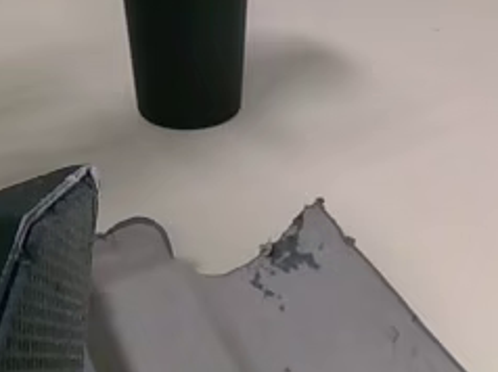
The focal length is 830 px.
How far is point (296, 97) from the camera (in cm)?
49.1
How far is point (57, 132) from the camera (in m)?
0.448
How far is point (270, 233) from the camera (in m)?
0.361
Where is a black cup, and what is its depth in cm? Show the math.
Position in the image: (180, 57)
Edge pixels: (124, 3), (245, 15)
Size in the image = sqrt((245 - 124)**2 + (15 - 3)**2) = 122 px
Real size ~ 6.4 cm
Depth = focal length * real size / size in the image = 830 * 6.4 / 122 = 43.5 cm
